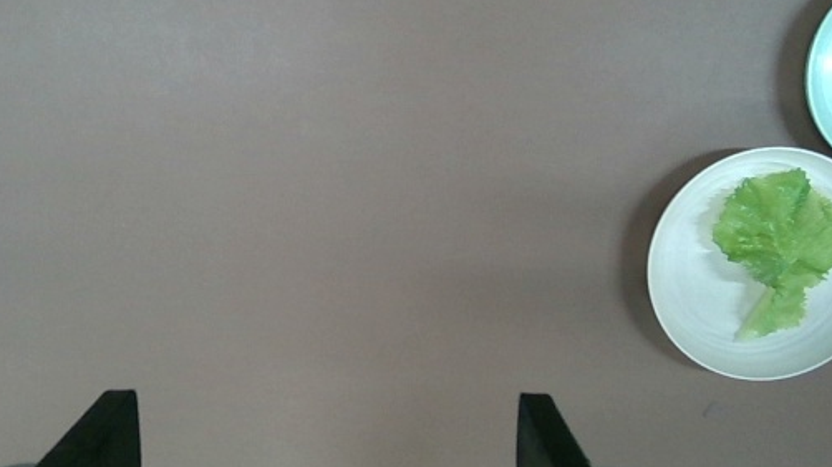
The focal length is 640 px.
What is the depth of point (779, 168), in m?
0.60
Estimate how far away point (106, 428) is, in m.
0.13
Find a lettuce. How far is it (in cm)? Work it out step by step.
Position in the image: (778, 229)
Edges: (769, 175), (803, 318)
Size in the image = sqrt((803 - 769)**2 + (318 - 175)**2) = 147 px
Physical size ~ 14.6 cm
Distance = focal length * physical size / size in the image = 640 * 14.6 / 147 = 63.6 cm
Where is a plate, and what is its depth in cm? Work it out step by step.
Position in the image: (703, 295)
Edges: (769, 148), (769, 380)
Size in the image = 380 - 148 = 232 px
Physical size ~ 22.6 cm
Distance = focal length * physical size / size in the image = 640 * 22.6 / 232 = 62.3 cm
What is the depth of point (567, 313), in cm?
64.1
